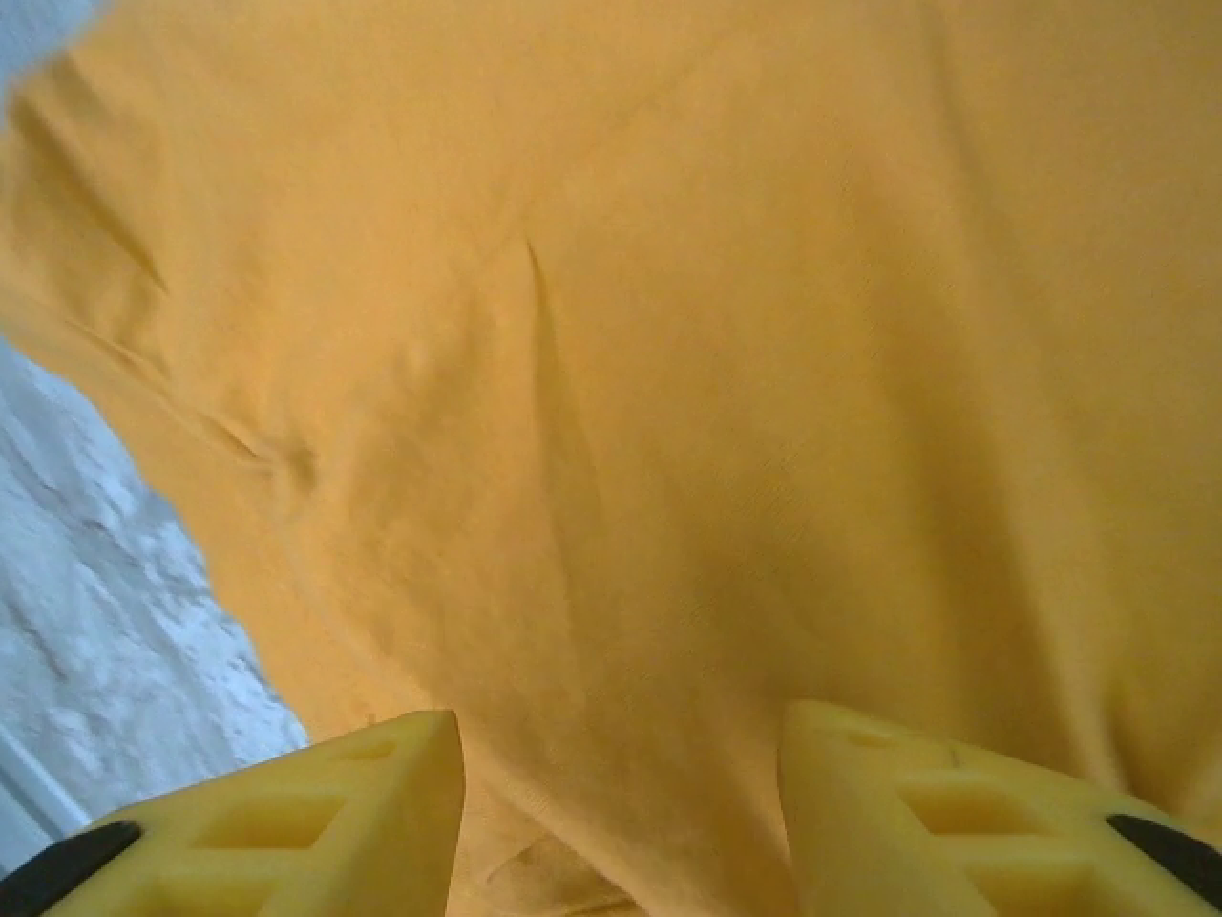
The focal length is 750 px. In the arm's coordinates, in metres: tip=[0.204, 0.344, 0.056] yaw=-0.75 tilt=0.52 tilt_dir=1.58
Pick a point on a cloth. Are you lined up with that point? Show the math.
Cloth: pixel (608, 381)
Spot straight below the gripper: (673, 681)
Error right in the image ≈ -0.010 m
Error up in the image ≈ 0.046 m
Image right, in the arm's axes = (cos(yaw), sin(yaw)) = (cos(-0.75), sin(-0.75)) = (0.732, -0.682)
Image up, in the arm's axes = (-sin(yaw), cos(yaw)) = (0.682, 0.732)
Move = error right × image right + error up × image up = -0.010 × (0.732, -0.682) + 0.046 × (0.682, 0.732) = (0.024, 0.040) m
Target = tip + move = (0.204, 0.344) + (0.024, 0.040) = (0.228, 0.384) m
Length of the move = √(0.024² + 0.040²) = 0.047 m
Lined up (within 0.02 m)? 0.047 ≥ 0.02, so no
